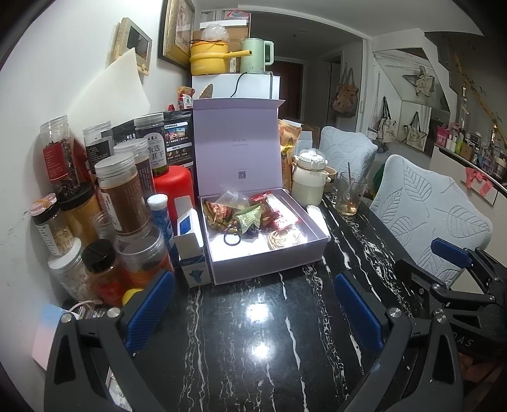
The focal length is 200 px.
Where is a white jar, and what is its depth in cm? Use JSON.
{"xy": [310, 176], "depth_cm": 49.1}
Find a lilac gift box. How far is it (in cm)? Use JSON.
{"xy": [236, 138], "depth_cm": 46.0}
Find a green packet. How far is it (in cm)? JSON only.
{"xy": [249, 216], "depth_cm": 41.8}
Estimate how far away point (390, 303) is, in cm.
27.4
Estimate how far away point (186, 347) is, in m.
0.219
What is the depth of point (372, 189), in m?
2.015
